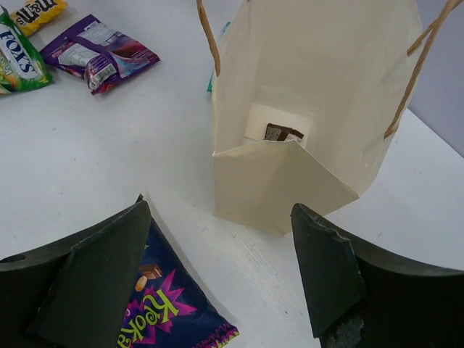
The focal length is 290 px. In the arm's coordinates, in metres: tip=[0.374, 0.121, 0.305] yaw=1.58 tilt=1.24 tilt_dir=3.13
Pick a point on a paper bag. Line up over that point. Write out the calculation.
Paper bag: at (326, 69)
Going straight down, the gripper lands at: (216, 255)
Gap right in the image ≈ 0.134 m
Gap up in the image ≈ 0.222 m
Image right, in the arm's axes = (cos(yaw), sin(yaw)) = (cos(1.58), sin(1.58)) = (-0.009, 1.000)
Image up, in the arm's axes = (-sin(yaw), cos(yaw)) = (-1.000, -0.009)
Move = gap right × image right + gap up × image up = 0.134 × (-0.009, 1.000) + 0.222 × (-1.000, -0.009) = (-0.223, 0.132) m
New position = tip + move = (0.374, 0.121) + (-0.223, 0.132) = (0.151, 0.253) m
Distance to move = √((-0.223)² + 0.132²) = 0.259 m
Lined up before the move (within 0.02 m)? 0.259 ≥ 0.02, so no
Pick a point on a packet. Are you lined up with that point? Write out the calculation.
Packet: at (90, 51)
Going straight down, the gripper lands at: (216, 255)
Gap right in the image ≈ -0.214 m
Gap up in the image ≈ 0.313 m
Image right, in the arm's axes = (cos(yaw), sin(yaw)) = (cos(1.58), sin(1.58)) = (-0.009, 1.000)
Image up, in the arm's axes = (-sin(yaw), cos(yaw)) = (-1.000, -0.009)
Move = gap right × image right + gap up × image up = -0.214 × (-0.009, 1.000) + 0.313 × (-1.000, -0.009) = (-0.311, -0.217) m
New position = tip + move = (0.374, 0.121) + (-0.311, -0.217) = (0.063, -0.096) m
Distance to move = √((-0.311)² + (-0.217)²) = 0.379 m
Lined up (within 0.02 m)? 0.379 ≥ 0.02, so no
